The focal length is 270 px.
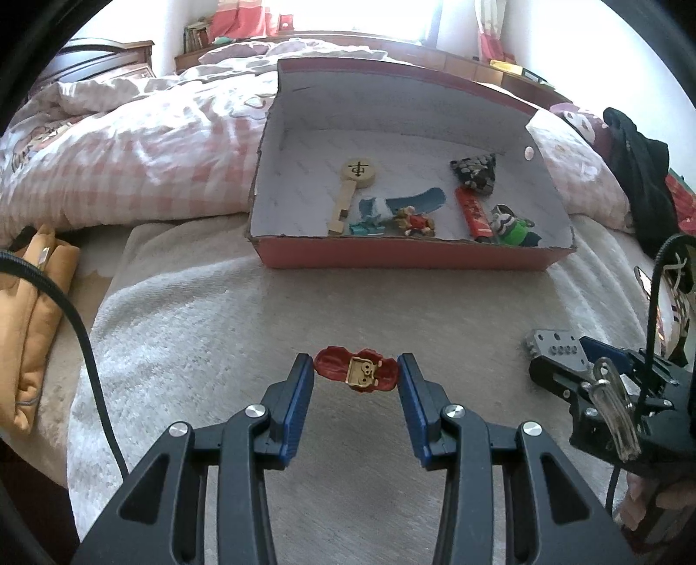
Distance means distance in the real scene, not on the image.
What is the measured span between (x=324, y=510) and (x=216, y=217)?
0.26 m

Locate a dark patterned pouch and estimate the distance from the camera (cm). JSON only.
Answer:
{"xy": [473, 171], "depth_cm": 21.9}

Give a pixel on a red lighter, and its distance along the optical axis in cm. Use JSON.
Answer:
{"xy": [472, 213], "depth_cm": 21.5}

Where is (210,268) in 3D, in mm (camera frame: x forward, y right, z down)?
(192, -115, -18)

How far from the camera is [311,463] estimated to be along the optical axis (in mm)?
117

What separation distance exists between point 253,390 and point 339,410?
51mm

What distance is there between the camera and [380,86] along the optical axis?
0.20m

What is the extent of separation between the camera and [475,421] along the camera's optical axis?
72 mm

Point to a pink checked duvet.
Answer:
(130, 152)

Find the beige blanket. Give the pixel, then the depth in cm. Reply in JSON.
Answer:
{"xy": [217, 313], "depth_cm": 17.1}

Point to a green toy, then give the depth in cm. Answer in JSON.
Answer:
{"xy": [510, 228], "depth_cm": 20.1}

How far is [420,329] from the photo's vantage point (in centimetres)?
17.5

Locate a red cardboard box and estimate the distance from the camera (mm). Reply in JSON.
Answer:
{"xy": [409, 256], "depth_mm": 187}

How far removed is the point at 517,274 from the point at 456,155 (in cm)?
15.1

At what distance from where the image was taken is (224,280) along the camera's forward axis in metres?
0.19

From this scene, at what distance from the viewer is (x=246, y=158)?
0.22 metres

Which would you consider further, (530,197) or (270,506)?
(530,197)

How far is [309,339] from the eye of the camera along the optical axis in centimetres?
16.5

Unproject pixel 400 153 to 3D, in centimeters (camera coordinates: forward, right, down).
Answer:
(25.0, 4.9, -14.5)

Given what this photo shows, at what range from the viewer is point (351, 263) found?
195 mm

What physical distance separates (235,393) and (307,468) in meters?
0.06
